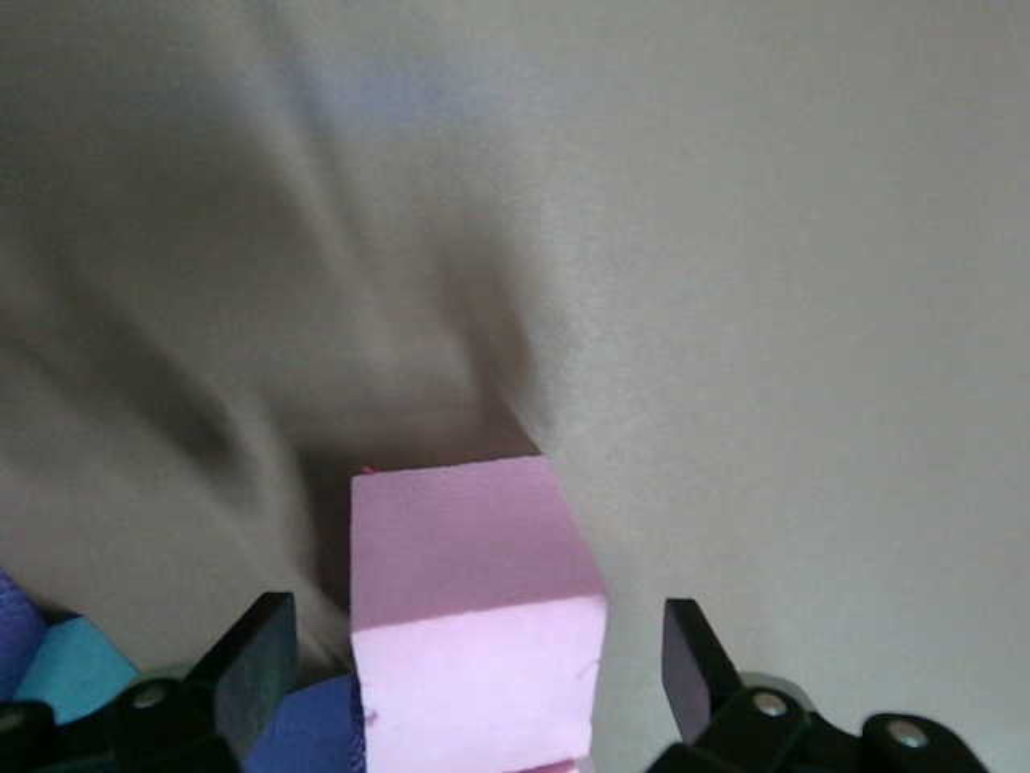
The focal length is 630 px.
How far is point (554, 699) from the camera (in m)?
0.151
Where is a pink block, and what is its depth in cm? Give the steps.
Position in the image: (477, 588)
Edge pixels: (353, 632), (604, 604)
Apparent span = √((604 - 353)² + (632 - 604)²) = 253 px
Actual span ≈ 5.4 cm
Distance = focal length · actual span / apparent span = 630 · 5.4 / 253 = 13.4 cm
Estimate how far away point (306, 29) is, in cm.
13.3
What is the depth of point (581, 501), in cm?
20.7
